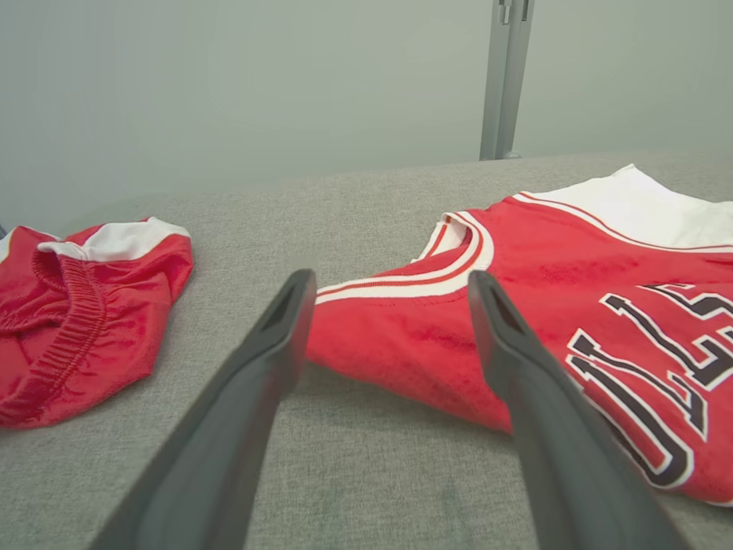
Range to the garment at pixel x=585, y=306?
7.2 inches.
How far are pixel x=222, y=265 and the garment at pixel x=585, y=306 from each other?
9.5 inches.
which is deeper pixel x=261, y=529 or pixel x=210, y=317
Pixel x=210, y=317.
